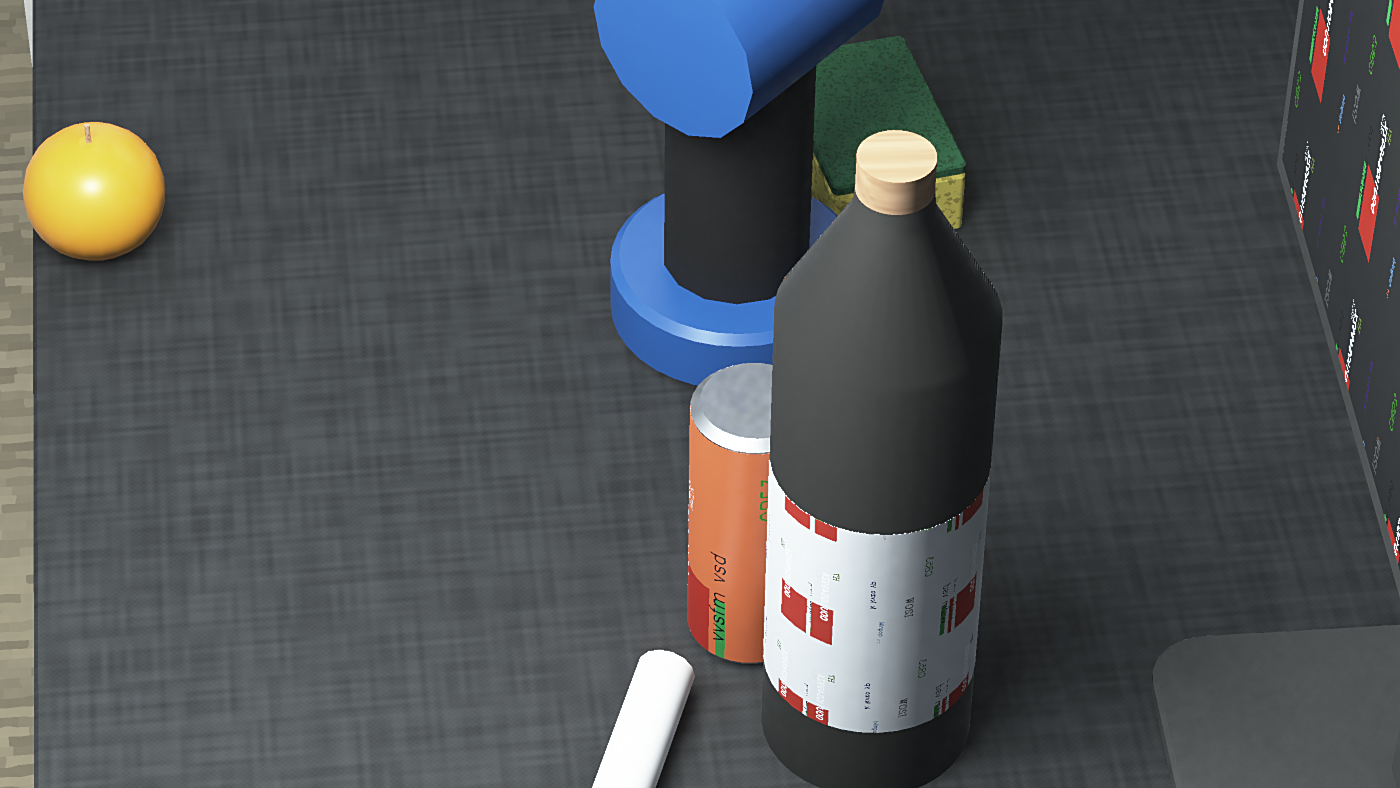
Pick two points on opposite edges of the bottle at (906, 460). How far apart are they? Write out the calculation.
Physical span: about 8.6 cm
Endpoints: (769, 456), (990, 463)
Span in the image = sqrt((990 - 769)^2 + (463 - 456)^2) = 221 px
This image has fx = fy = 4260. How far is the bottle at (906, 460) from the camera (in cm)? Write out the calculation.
Distance = focal length * physical span / span in the image = 4260 * 8.6 / 221 = 165.8 cm
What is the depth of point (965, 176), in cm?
205.1
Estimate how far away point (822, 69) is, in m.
2.044
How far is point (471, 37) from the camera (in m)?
2.124
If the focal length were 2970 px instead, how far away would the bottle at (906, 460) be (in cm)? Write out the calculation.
Distance = focal length * physical span / span in the image = 2970 * 8.6 / 221 = 115.6 cm
